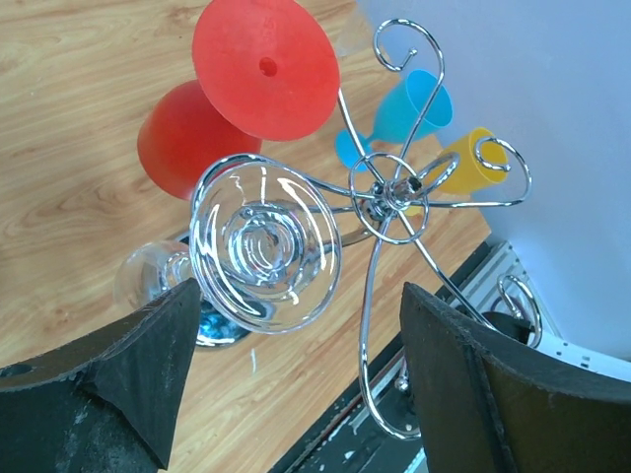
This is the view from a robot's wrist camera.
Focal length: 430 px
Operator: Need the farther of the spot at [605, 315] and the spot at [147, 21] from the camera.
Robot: the spot at [605, 315]
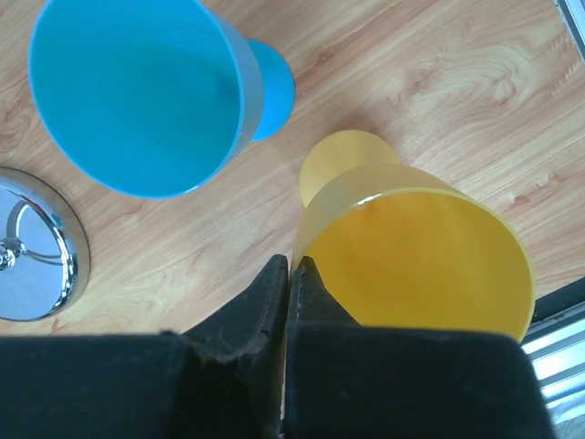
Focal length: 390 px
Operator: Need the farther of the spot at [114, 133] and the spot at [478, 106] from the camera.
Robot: the spot at [478, 106]
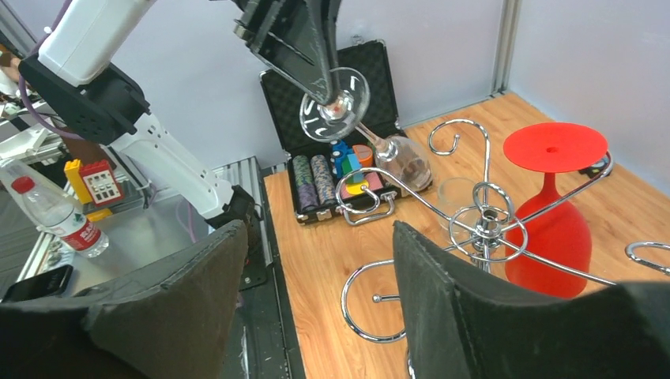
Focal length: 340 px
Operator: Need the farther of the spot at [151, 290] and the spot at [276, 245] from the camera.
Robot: the spot at [276, 245]
